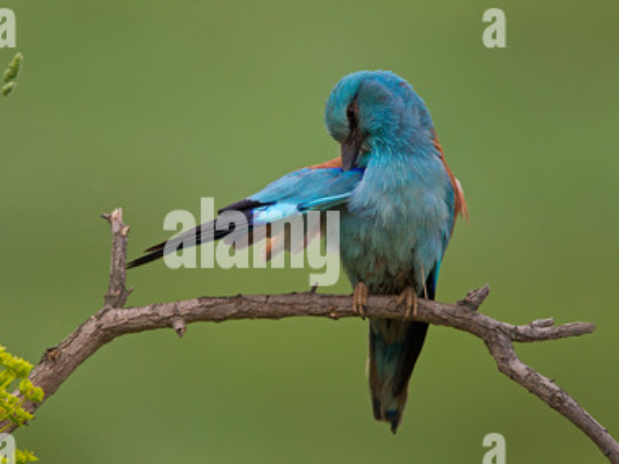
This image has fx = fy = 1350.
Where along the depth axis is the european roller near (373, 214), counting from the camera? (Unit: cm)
100.2 cm.

